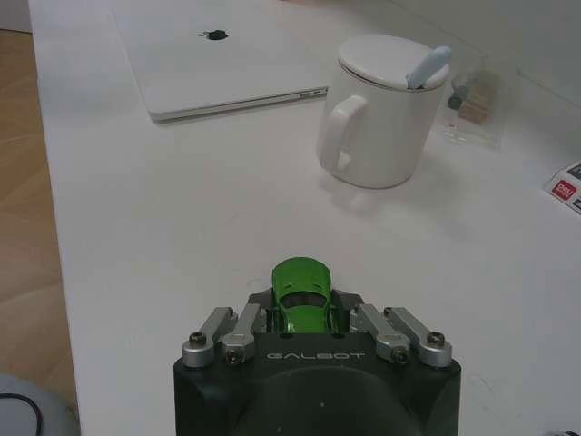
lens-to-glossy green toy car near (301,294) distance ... 19.3 cm
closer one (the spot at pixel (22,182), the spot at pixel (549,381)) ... the spot at pixel (549,381)
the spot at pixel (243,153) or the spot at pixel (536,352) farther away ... the spot at pixel (243,153)
